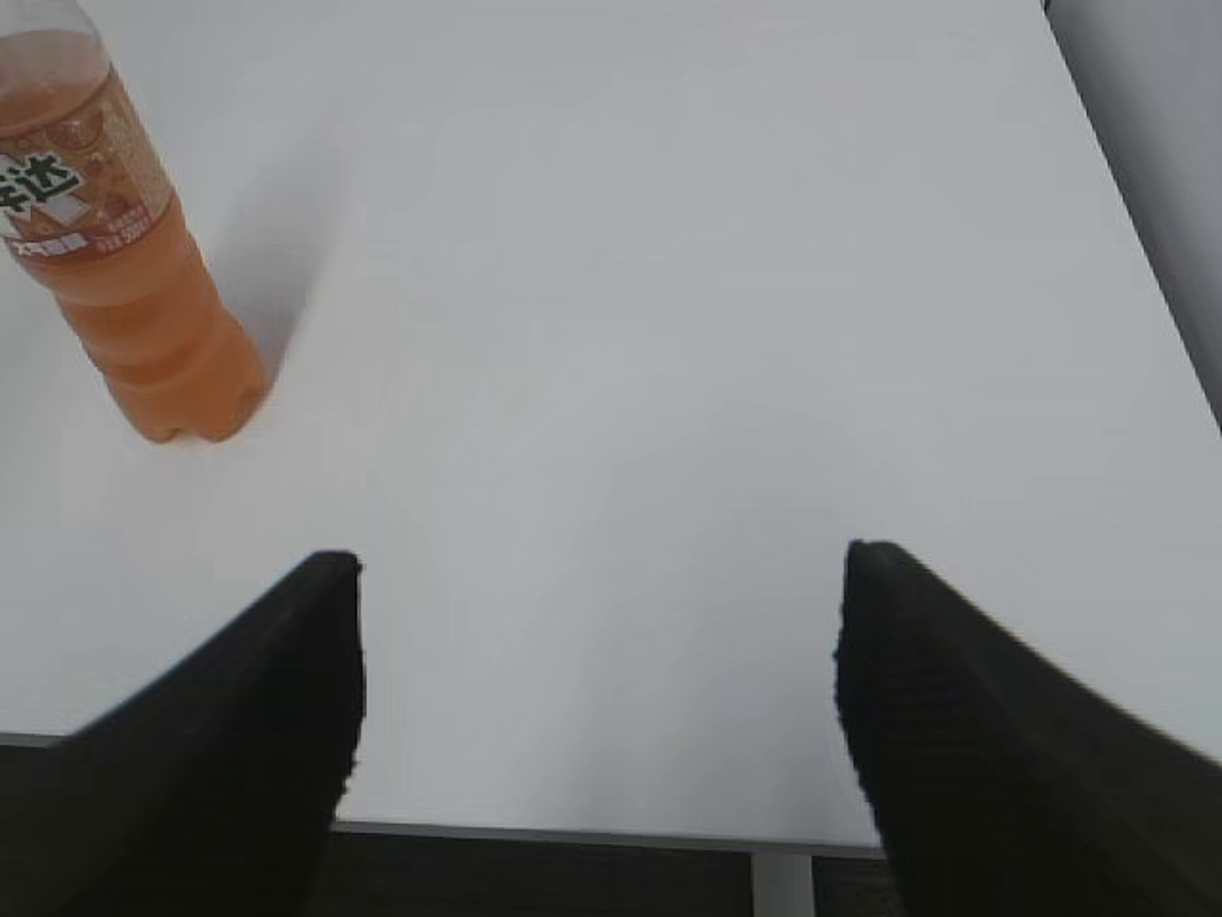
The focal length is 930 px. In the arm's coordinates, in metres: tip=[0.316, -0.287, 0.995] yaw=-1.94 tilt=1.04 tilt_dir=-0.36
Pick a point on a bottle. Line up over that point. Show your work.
Bottle: pixel (90, 211)
Spot straight below the gripper: (608, 910)
Gap right in the picture ≈ -0.179 m
Gap up in the picture ≈ 0.206 m
Picture right, in the arm's axes = (cos(yaw), sin(yaw)) = (cos(-1.94), sin(-1.94)) = (-0.361, -0.933)
Picture up, in the arm's axes = (-sin(yaw), cos(yaw)) = (0.933, -0.361)
Move = gap right × picture right + gap up × picture up = -0.179 × (-0.361, -0.933) + 0.206 × (0.933, -0.361) = (0.257, 0.093) m
Goal = tip + move = (0.316, -0.287) + (0.257, 0.093) = (0.573, -0.194) m
Distance to move = √(0.257² + 0.093²) = 0.273 m
Lined up before moving (within 0.02 m)? 0.273 ≥ 0.02, so no
